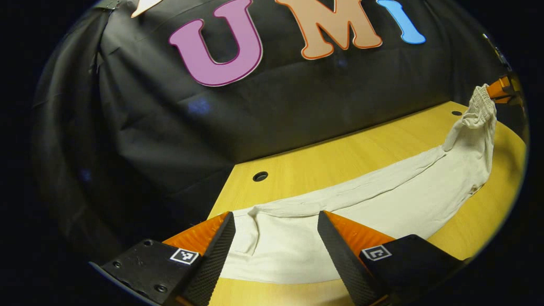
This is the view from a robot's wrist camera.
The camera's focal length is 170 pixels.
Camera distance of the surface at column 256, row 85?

Looks like 48.5 cm.

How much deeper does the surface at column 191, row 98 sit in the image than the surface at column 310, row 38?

It's 10.6 cm farther away.

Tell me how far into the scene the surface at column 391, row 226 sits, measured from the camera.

That's 19.7 cm.

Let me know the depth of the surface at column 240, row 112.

Approximately 54.0 cm.

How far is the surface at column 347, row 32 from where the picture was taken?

36.2 cm.

